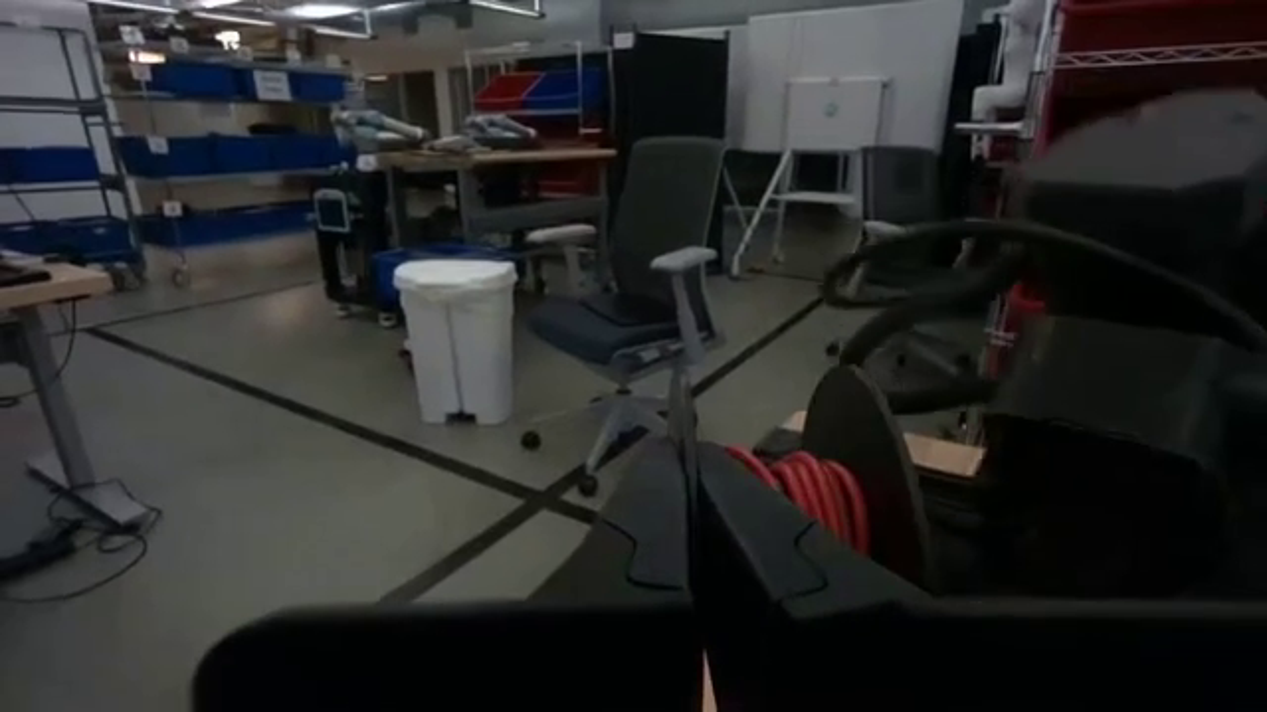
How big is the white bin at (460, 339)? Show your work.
Actual size ≈ 62.7 cm
Edges: (455, 260), (455, 418)
Size in pixels = 418 - 260 = 158 px
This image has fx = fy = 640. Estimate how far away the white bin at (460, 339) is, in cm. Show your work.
Distance from the camera = focal length * actual size / size in pixels = 640 * 62.7 / 158 = 254.0 cm
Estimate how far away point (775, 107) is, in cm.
461.6
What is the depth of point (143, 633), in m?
1.50
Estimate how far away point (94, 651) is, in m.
1.45
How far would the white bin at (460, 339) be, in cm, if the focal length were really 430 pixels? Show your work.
Distance from the camera = focal length * actual size / size in pixels = 430 * 62.7 / 158 = 170.6 cm
